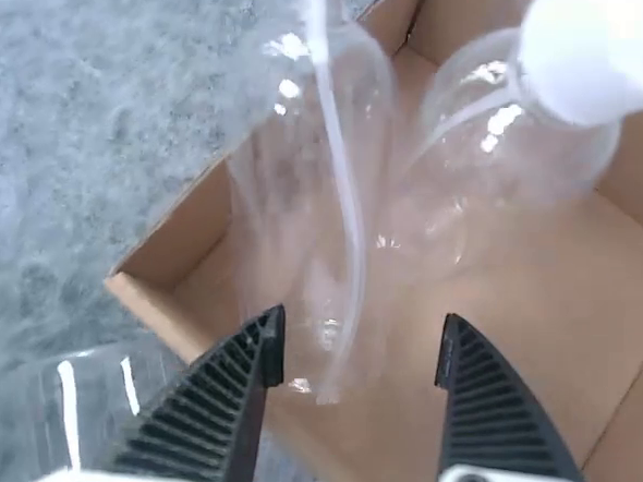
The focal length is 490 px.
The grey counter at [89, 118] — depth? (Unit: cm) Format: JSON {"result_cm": 18}
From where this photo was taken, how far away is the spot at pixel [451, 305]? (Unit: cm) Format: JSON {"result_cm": 18}
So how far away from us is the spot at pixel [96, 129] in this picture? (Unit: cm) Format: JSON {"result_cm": 18}
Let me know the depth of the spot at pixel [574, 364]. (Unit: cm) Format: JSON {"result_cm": 18}
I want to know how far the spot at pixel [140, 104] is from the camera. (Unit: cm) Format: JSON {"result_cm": 19}
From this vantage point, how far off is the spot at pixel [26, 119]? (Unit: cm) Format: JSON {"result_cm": 18}
